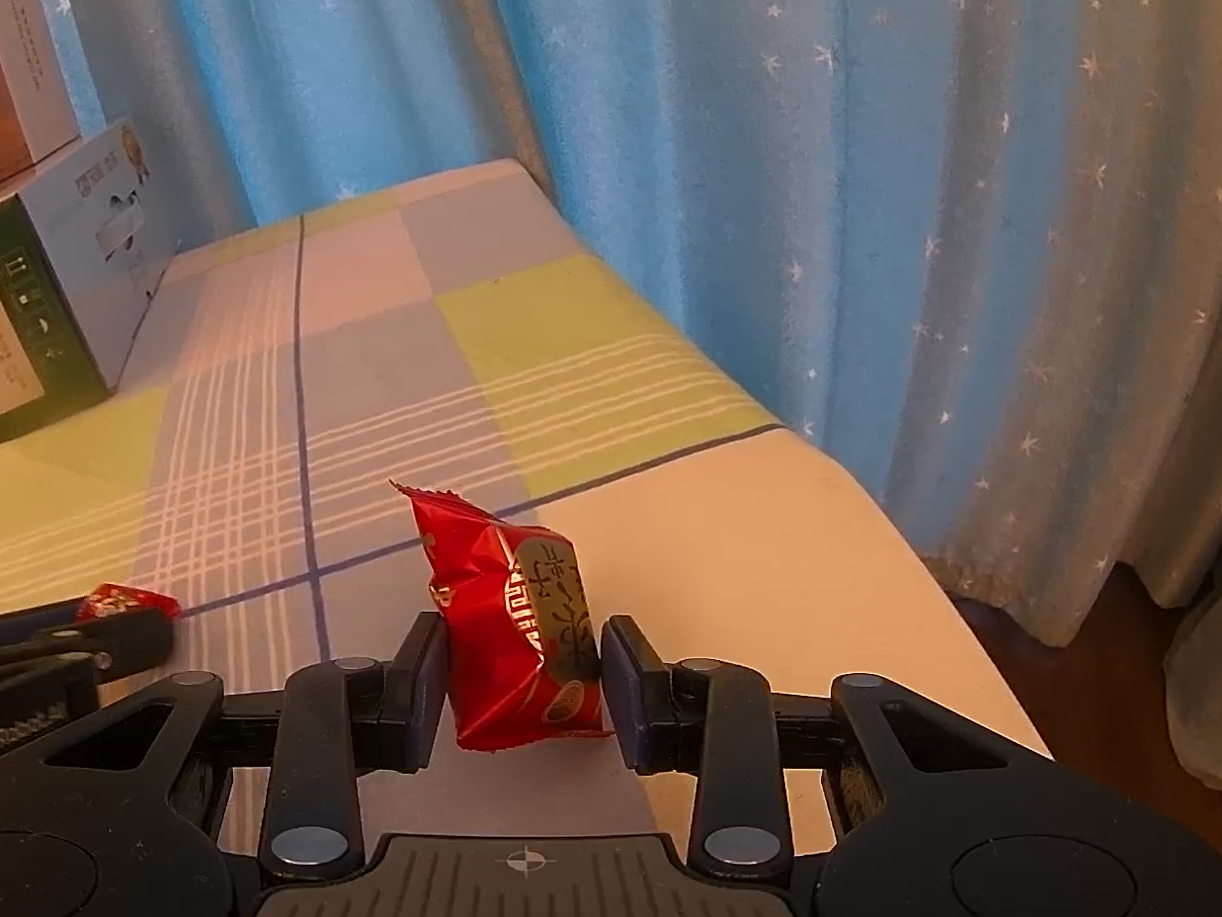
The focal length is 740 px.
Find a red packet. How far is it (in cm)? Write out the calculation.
Pixel: (507, 590)
Edges: (483, 511), (538, 739)
Size in the image = √((538 - 483)² + (739 - 511)²) = 235 px
Physical size ≈ 4.6 cm
Distance = focal length × physical size / size in the image = 740 × 4.6 / 235 = 14.5 cm
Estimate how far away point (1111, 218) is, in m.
0.57
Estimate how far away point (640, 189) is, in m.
0.65
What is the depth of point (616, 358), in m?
0.30
